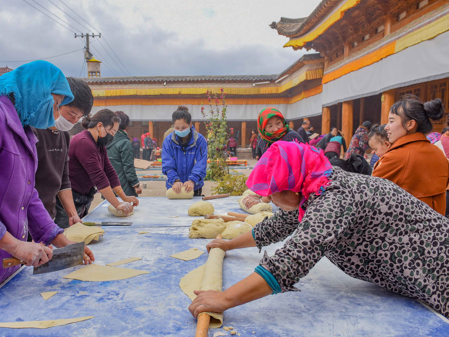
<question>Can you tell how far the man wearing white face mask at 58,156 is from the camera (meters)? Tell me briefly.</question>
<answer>Around 2.36 m.</answer>
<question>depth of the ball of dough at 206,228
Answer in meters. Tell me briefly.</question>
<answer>About 2.32 m.</answer>
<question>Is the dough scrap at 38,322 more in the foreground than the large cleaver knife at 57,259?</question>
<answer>yes</answer>
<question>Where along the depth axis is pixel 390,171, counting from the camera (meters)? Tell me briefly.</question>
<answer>2.15 m, roughly.</answer>
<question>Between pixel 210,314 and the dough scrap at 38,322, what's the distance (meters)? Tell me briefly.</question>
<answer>0.61 m or so.</answer>
